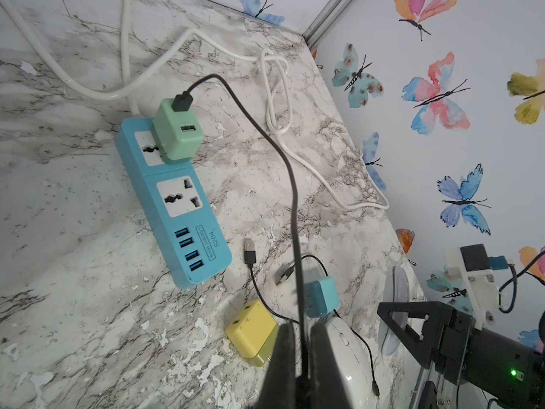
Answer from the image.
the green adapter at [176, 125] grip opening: 41 mm
